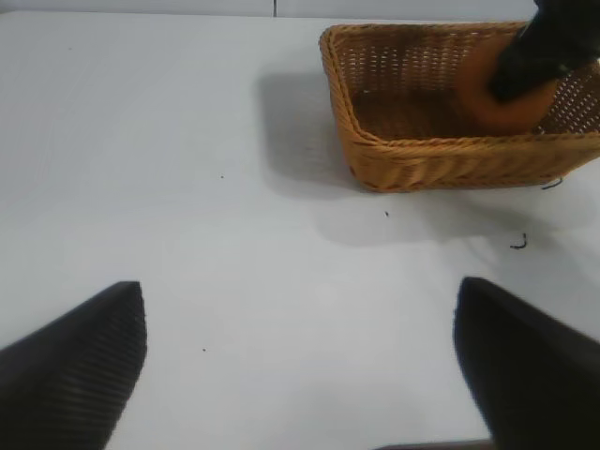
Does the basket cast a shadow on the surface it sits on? Yes, there is a soft shadow beside the basket.
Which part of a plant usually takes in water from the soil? The roots
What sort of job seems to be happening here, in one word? Pick-and-place
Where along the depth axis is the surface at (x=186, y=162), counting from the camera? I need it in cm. 48.5 cm.
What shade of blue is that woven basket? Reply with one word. Brown
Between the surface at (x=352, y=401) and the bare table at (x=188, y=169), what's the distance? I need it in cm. 26.7 cm.
